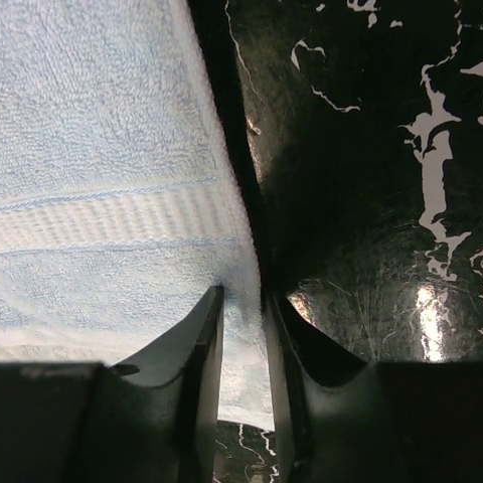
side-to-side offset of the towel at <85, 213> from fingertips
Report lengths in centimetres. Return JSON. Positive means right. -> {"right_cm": -6.0}
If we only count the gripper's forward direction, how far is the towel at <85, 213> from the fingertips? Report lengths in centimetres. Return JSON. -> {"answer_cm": 2.3}
